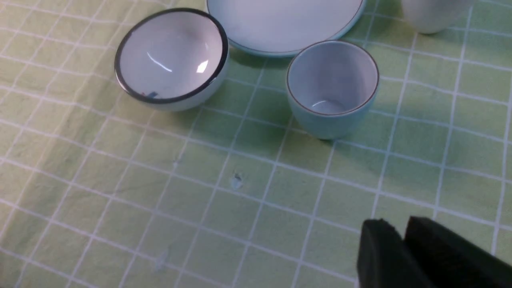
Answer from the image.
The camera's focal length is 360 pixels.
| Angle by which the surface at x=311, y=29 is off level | 5 deg |
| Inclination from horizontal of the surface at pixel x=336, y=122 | 86 deg |
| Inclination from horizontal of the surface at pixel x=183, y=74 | 11 deg |
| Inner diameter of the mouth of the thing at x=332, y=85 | 67 mm |
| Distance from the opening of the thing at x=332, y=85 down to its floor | 74 mm |
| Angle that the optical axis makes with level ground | 64 deg |
